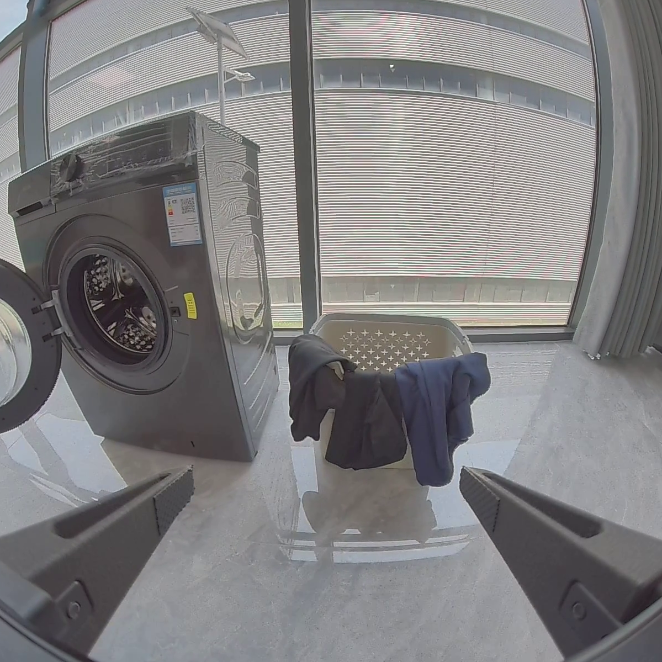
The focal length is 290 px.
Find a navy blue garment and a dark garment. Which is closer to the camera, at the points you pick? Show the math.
Navy blue garment: pixel (438, 389), depth ≈ 52.4 cm
Dark garment: pixel (368, 437), depth ≈ 59.1 cm
Comparison: 52.4 < 59.1
Answer: navy blue garment
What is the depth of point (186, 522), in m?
0.574
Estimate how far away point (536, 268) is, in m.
1.236
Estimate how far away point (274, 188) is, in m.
1.132
